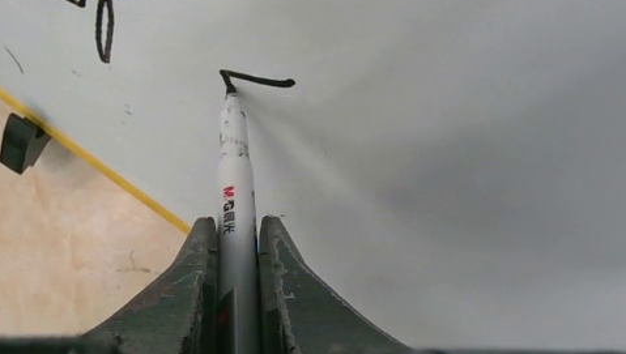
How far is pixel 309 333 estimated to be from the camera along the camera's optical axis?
0.078 metres

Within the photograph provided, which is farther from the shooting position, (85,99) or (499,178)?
(85,99)

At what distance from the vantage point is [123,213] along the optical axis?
28.3cm

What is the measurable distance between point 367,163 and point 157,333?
0.112 metres

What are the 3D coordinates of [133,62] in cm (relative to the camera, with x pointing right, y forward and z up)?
(-6.5, 19.7, 4.1)

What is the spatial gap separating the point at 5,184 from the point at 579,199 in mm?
266

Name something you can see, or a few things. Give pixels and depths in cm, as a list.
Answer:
- white marker pen (234, 187): 14.7 cm
- short fresh stroke (255, 79): 17.5 cm

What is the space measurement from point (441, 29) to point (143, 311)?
96 millimetres

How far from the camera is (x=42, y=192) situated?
11.19 inches

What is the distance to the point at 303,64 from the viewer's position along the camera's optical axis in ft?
0.538

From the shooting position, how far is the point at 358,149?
0.176 meters

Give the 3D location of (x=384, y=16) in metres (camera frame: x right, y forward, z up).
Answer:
(0.018, 0.143, 0.041)

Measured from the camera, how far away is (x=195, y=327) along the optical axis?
0.079 m

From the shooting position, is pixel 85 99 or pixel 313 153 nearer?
pixel 313 153

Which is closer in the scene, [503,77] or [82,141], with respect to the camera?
[503,77]

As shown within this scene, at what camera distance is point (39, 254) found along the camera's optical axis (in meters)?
0.285

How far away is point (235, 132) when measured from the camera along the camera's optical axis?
0.537 feet

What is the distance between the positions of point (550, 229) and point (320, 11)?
87 mm
